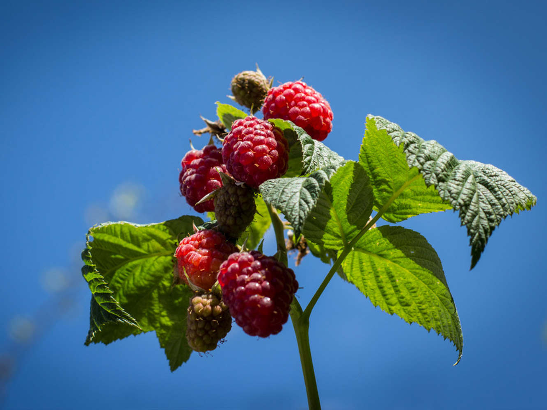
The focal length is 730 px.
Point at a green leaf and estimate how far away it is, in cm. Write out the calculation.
Pixel: (463, 184)
Opposite edges: (369, 115), (505, 216)
Apparent size = sqrt((505 - 369)**2 + (216 - 115)**2) = 169 px
Real size ~ 3.9 cm
Distance = focal length * real size / apparent size = 730 * 3.9 / 169 = 16.8 cm
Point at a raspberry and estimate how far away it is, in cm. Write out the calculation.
Pixel: (257, 291)
Opposite edges: (238, 252), (277, 332)
Apparent size = sqrt((277 - 238)**2 + (332 - 252)**2) = 89 px
Real size ~ 2.1 cm
Distance = focal length * real size / apparent size = 730 * 2.1 / 89 = 17.2 cm
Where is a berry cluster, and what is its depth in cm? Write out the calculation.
Pixel: (235, 212)
Opposite edges: (211, 349), (260, 72)
Apparent size = sqrt((260 - 211)**2 + (349 - 72)**2) = 281 px
Real size ~ 7.1 cm
Distance = focal length * real size / apparent size = 730 * 7.1 / 281 = 18.4 cm
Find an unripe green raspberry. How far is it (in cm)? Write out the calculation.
Pixel: (234, 207)
Opposite edges: (232, 178), (234, 238)
Apparent size = sqrt((234 - 232)**2 + (238 - 178)**2) = 60 px
Real size ~ 1.5 cm
Distance = focal length * real size / apparent size = 730 * 1.5 / 60 = 18.2 cm
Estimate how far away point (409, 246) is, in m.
0.194
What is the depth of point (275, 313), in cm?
16.5
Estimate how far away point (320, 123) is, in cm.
19.9
